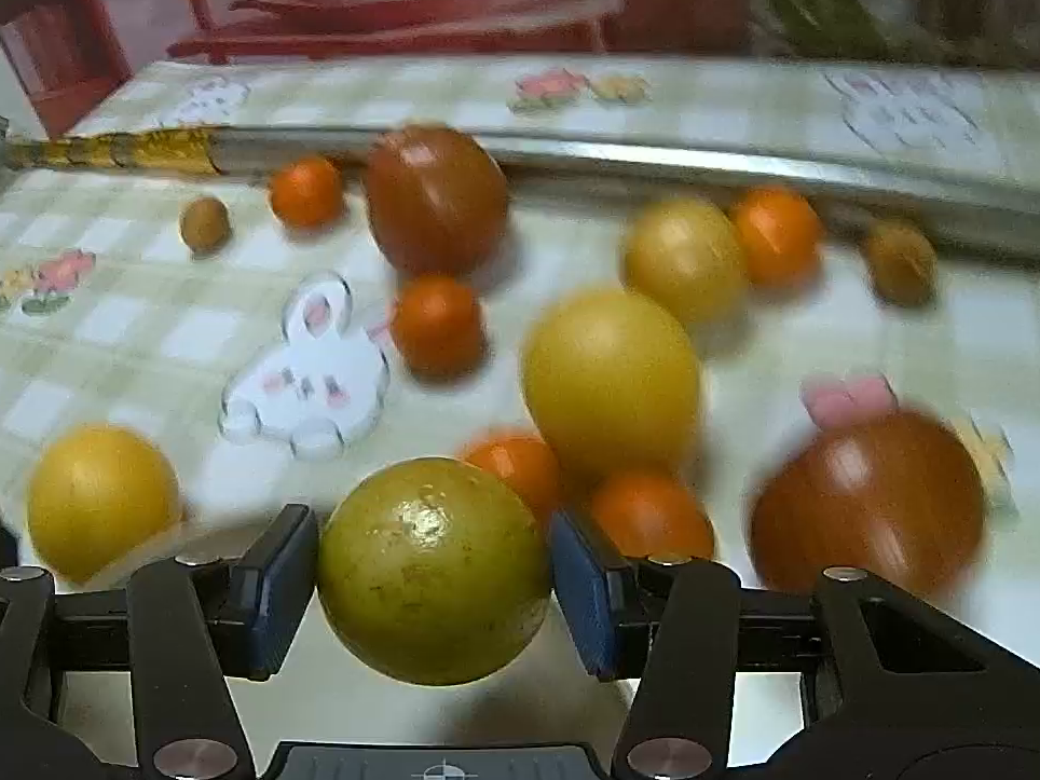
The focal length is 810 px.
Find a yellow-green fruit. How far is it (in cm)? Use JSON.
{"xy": [432, 566], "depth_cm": 11.8}
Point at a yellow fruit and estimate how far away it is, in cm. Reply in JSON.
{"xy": [103, 488], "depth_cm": 23.8}
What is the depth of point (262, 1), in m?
0.71
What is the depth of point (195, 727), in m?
0.06
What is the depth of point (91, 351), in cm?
36.7
